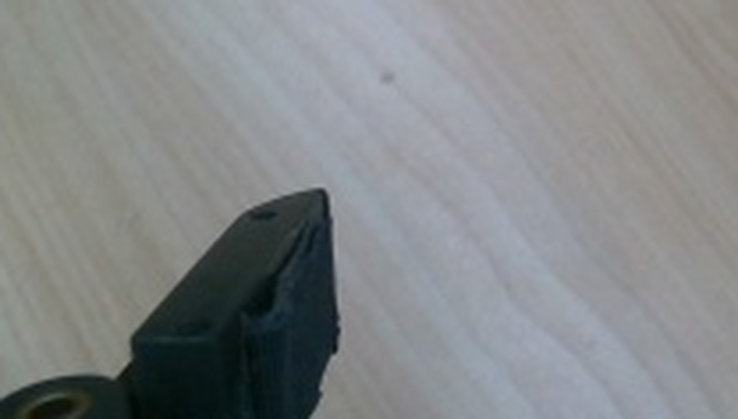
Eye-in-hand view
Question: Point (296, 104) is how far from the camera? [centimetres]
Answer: 20.8

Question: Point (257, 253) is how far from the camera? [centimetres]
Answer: 8.5

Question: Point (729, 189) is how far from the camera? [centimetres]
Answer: 23.0

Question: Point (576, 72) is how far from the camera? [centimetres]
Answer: 23.1

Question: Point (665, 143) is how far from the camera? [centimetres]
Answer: 23.0

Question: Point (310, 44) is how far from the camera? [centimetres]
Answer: 21.4

